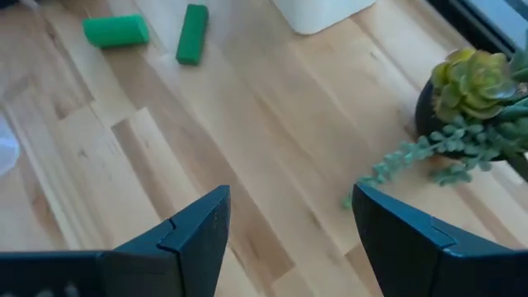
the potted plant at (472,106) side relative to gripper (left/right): right
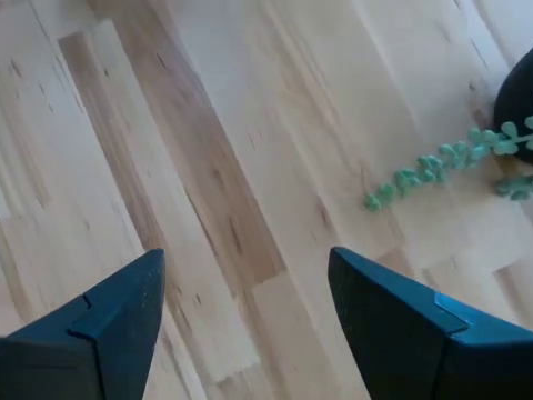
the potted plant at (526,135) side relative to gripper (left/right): right
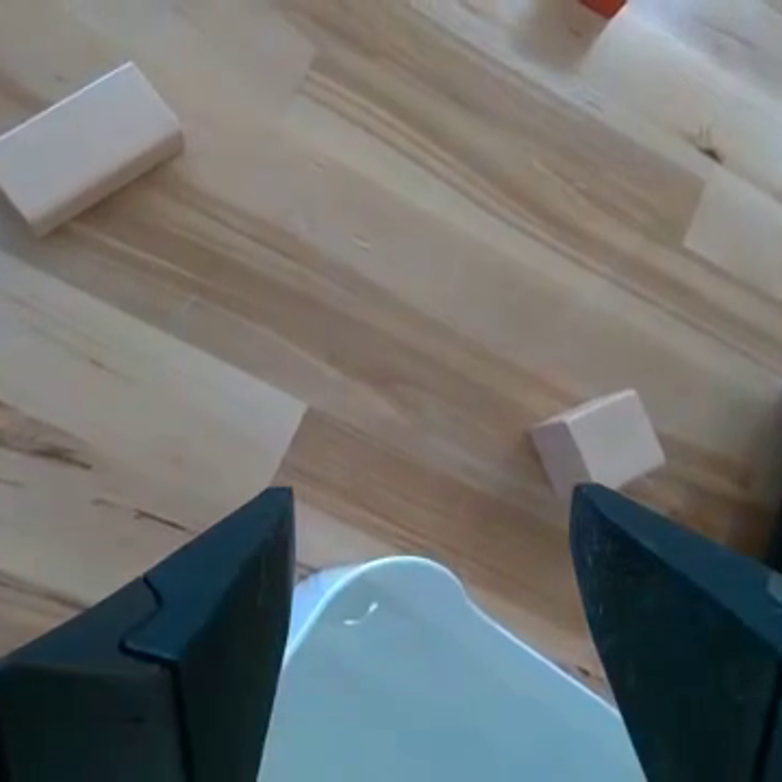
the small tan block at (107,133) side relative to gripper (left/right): left
